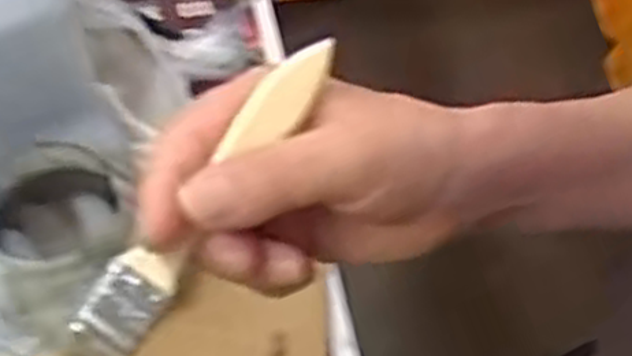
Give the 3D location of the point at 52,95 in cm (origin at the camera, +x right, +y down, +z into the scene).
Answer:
(-12.6, -4.0, 49.2)

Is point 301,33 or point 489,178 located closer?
point 489,178

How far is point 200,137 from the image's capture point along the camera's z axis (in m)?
0.32

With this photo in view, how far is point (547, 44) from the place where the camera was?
1.99 metres

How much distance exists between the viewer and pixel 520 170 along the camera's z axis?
37.2 centimetres

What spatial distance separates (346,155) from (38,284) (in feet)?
0.65

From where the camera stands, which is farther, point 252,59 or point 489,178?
point 252,59

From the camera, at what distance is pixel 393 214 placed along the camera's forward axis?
0.34 metres

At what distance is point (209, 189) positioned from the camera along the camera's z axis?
0.30 metres

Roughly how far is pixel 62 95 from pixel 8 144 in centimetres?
3.5

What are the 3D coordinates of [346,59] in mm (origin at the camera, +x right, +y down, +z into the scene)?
(54, -208, 1743)

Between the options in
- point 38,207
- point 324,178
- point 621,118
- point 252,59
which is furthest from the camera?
point 252,59

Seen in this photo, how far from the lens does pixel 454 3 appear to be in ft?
6.10

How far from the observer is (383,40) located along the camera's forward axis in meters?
1.80

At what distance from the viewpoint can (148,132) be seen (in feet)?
1.80

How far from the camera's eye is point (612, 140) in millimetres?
400

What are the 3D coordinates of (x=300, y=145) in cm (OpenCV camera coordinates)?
(-0.5, -1.0, 31.8)

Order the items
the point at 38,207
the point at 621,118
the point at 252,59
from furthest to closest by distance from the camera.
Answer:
1. the point at 252,59
2. the point at 38,207
3. the point at 621,118

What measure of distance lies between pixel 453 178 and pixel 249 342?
0.603ft

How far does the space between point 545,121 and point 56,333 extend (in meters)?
0.25

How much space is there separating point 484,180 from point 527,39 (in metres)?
1.65

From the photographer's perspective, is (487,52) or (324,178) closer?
(324,178)

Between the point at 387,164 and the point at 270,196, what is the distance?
0.04 metres
